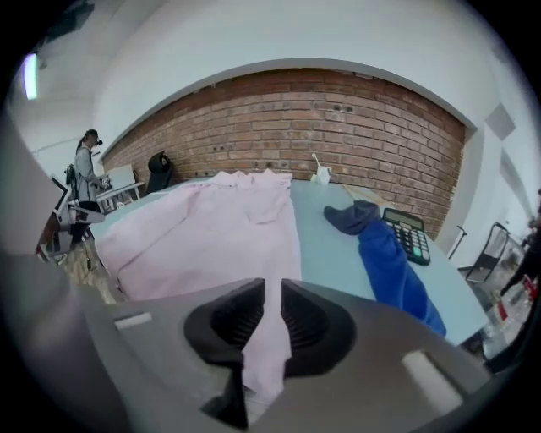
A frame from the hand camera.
Query: Of pixel <337, 288> and pixel <268, 246>, which sits deeper in the scene?
Result: Pixel <268, 246>.
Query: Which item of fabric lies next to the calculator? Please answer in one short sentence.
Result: A blue cloth lies next to the calculator.
Query: What depth does the camera see the spot at <211, 227> at? Roughly is fine.
Result: About 0.26m.
Query: From where the camera is, is pixel <216, 260> the more distant one compared to pixel <362, 123>?
Result: No.
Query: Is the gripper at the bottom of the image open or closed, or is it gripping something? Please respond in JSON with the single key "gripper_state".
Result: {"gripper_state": "gripping a cloth"}
Query: Length of the straight line joining the spot at <211, 227> and pixel <337, 288>? Roughly is fine.
Result: About 0.26m.
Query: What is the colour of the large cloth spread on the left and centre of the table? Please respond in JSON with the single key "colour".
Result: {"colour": "pink"}
